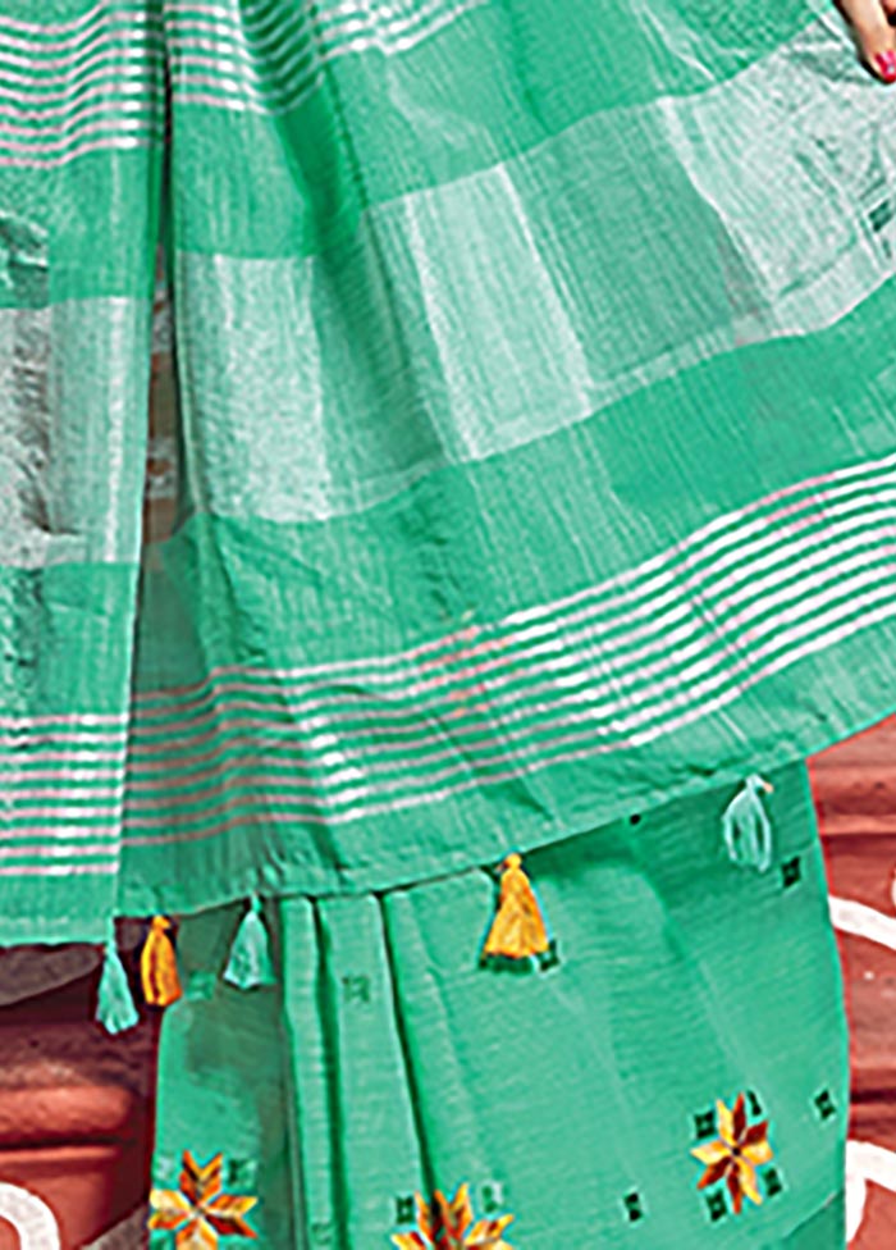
[request] Give me the range from the camera to the tassel at column 517, row 924.
[reply] 1.34 m
[request] Depth estimate for the teal tassel at column 251, row 953, please.
[reply] 1.34 m
[request] Kindly provide the distance between the tassel at column 517, row 924 and point column 492, row 460.
[reply] 0.28 m
[request] what is distance of point column 0, row 128 to the camera
[reply] 1.41 m
[request] Estimate depth: point column 71, row 442.
[reply] 1.36 m
[request] What's the distance between the teal tassel at column 251, row 953 and point column 333, row 183?
[reply] 0.48 m
[request] Camera distance of point column 492, row 460?
[reply] 1.35 m
